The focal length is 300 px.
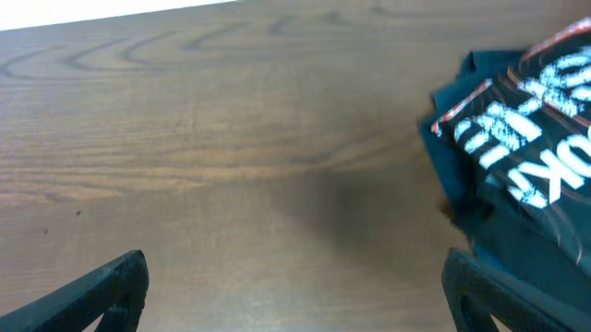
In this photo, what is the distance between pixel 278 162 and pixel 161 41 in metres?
0.31

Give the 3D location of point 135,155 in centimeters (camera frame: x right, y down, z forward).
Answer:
(-20.4, -1.2, 38.6)

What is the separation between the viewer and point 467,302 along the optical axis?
0.08 metres

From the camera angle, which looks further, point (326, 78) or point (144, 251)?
point (326, 78)

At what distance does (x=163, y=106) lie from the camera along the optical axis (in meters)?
0.42

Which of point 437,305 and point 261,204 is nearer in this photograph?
point 437,305

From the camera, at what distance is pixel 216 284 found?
0.30 m

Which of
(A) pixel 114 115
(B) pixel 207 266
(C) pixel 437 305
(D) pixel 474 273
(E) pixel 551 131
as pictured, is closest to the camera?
(D) pixel 474 273

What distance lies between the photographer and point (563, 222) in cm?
21.6

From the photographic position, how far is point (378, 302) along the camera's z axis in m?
0.28

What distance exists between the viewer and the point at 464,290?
0.08 metres

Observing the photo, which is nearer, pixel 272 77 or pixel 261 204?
pixel 261 204

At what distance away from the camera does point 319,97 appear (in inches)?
16.02

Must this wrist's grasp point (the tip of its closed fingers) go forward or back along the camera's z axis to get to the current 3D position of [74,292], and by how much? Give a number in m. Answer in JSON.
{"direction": "back", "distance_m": 0.027}

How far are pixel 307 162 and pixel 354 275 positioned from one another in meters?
0.14

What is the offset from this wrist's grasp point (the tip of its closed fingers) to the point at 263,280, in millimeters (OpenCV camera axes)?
(-29, 82, 207)

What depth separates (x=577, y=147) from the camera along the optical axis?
228mm

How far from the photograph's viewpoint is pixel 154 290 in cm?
30.5

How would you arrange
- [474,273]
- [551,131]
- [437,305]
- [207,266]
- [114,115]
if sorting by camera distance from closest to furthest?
[474,273]
[551,131]
[437,305]
[207,266]
[114,115]

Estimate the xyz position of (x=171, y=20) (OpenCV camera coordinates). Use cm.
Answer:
(-20.9, -24.8, 51.2)

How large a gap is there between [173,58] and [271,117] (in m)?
0.20

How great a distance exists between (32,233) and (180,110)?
22.5 centimetres

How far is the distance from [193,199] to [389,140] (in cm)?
24.5

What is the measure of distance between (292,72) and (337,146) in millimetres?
140

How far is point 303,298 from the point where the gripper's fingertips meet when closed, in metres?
0.22

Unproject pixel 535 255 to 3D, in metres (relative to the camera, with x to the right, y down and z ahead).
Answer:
(0.184, 0.069, 0.225)

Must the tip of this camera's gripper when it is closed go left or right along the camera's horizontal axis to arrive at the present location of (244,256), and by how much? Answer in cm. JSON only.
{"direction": "left", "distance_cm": 5.1}
